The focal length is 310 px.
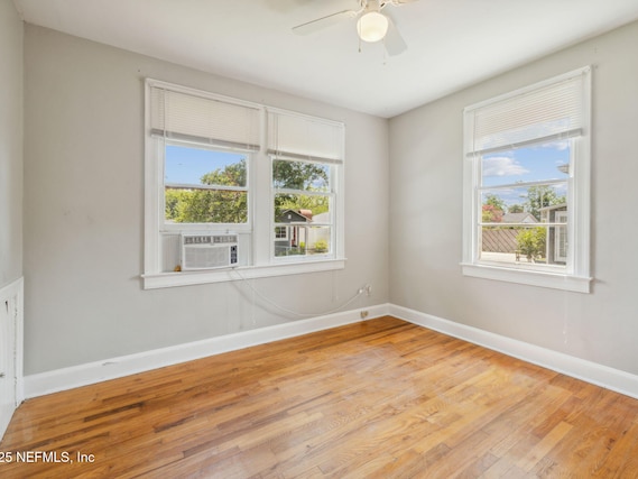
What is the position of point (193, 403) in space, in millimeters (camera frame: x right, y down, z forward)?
(-895, 1173, 2259)

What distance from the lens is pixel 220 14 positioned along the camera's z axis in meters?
2.21

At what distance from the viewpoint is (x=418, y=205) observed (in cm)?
389

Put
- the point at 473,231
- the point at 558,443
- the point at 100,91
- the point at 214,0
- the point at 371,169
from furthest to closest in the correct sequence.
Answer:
1. the point at 371,169
2. the point at 473,231
3. the point at 100,91
4. the point at 214,0
5. the point at 558,443

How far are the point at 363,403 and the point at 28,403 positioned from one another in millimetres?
2396

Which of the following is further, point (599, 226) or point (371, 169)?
point (371, 169)

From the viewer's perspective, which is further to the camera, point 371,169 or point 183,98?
point 371,169

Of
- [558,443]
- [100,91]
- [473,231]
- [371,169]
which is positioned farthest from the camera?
[371,169]

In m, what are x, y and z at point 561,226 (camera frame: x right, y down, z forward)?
(2.12, -0.12, 2.64)

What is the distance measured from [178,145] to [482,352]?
355 cm

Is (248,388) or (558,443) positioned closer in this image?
(558,443)

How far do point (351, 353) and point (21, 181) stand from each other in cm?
300

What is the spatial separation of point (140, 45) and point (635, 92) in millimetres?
3856

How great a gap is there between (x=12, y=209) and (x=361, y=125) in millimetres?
3481

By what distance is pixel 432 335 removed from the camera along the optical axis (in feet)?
11.5

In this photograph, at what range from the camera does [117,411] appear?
2178 mm

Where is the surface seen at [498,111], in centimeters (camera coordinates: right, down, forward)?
(180, -128, 304)

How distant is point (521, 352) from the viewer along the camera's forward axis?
9.40ft

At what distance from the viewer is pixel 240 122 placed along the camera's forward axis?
319cm

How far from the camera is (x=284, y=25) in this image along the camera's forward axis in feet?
7.66

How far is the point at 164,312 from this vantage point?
9.43ft

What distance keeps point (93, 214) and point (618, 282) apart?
417cm

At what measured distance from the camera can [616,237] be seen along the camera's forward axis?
2.31 m
